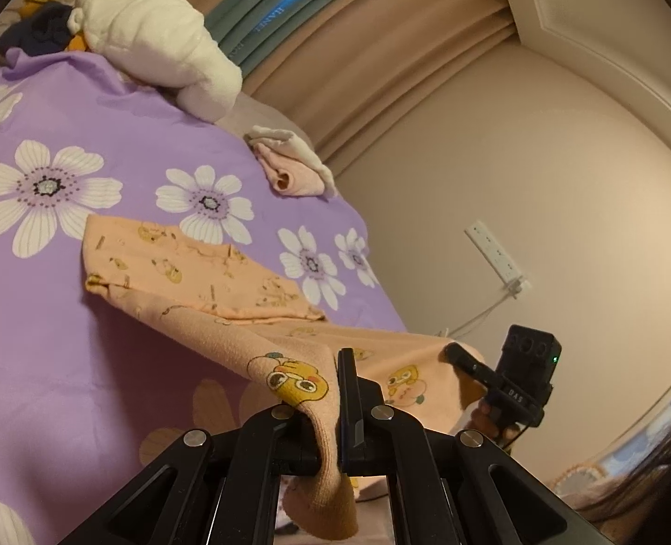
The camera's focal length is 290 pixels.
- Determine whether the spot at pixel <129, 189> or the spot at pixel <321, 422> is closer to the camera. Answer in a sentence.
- Comparing how far the spot at pixel <129, 189> and the spot at pixel <321, 422> are from the camera, the nearer is the spot at pixel <321, 422>.
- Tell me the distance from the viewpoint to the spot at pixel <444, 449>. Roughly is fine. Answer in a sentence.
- The scene depth at the spot at pixel <444, 449> is 6 centimeters.
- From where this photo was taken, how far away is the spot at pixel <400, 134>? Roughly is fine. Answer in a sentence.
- In this image, the depth of the spot at pixel <400, 134> is roughly 161 centimeters.
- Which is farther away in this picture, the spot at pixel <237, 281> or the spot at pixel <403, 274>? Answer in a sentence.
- For the spot at pixel <237, 281> versus the spot at pixel <403, 274>, the deeper object is the spot at pixel <403, 274>.
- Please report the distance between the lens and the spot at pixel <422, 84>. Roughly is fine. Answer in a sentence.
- From where the picture was taken, the spot at pixel <422, 84> is about 146 centimeters away.
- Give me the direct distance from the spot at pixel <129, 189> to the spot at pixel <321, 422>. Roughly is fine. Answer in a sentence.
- Measured in 3D, the distance from the spot at pixel <129, 189> to the spot at pixel <321, 422> is 47 centimeters.
